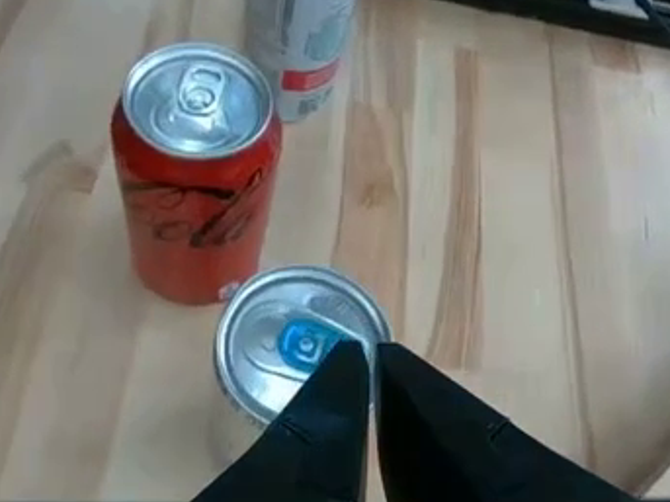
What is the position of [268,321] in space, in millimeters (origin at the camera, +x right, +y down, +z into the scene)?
(-19, 20, 184)

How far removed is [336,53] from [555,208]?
0.165 meters

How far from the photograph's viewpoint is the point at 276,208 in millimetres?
362

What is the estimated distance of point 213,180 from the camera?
229 mm

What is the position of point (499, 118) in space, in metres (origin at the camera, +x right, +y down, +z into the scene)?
(0.109, -0.088, 0.428)

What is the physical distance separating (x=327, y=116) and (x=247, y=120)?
0.562 feet

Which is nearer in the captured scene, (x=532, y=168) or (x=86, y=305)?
(x=86, y=305)

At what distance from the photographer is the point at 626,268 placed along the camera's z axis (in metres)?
0.386

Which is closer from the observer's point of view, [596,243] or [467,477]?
[467,477]

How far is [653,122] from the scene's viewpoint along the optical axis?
0.452 metres

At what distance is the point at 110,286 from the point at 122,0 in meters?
0.209

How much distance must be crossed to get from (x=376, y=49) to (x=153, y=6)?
0.494 feet

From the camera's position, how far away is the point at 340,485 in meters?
0.061

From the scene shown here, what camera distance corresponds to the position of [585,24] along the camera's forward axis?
1.580 feet

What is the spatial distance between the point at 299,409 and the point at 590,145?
15.92 inches

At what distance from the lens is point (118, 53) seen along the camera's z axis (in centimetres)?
39.6

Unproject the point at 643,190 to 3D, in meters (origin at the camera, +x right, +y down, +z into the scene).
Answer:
(0.202, -0.039, 0.419)

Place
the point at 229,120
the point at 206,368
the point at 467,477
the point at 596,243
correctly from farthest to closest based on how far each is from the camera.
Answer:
the point at 596,243, the point at 206,368, the point at 229,120, the point at 467,477

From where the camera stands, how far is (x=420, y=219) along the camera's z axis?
1.235 feet

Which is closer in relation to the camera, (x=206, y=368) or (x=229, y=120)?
(x=229, y=120)

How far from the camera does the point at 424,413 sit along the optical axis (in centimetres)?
7.7

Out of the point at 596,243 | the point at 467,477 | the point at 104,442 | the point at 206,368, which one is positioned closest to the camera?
the point at 467,477

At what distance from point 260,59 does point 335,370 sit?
0.948 ft
